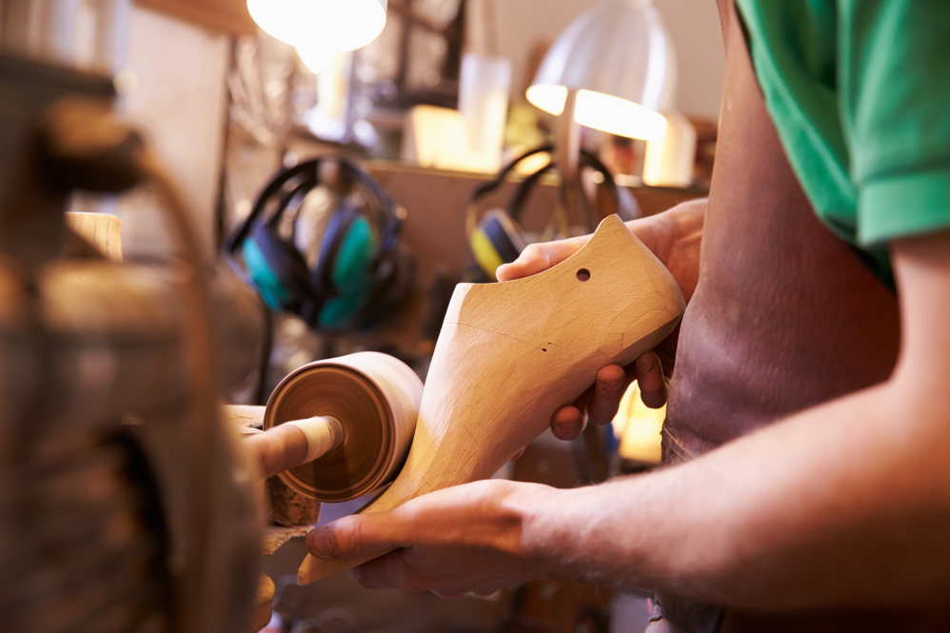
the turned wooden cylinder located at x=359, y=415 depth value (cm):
57.0
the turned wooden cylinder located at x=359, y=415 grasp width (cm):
10.0
